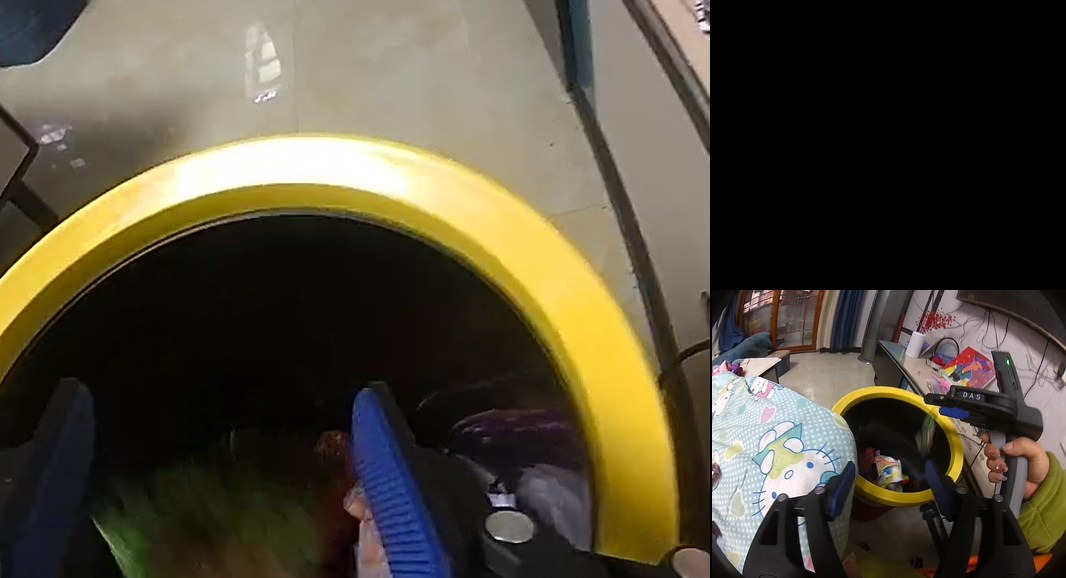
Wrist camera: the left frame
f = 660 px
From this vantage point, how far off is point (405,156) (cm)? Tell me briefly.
Estimated at 20.8 centimeters.
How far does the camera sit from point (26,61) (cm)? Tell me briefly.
Depth: 139.0 centimeters.
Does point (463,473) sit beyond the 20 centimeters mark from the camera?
No.
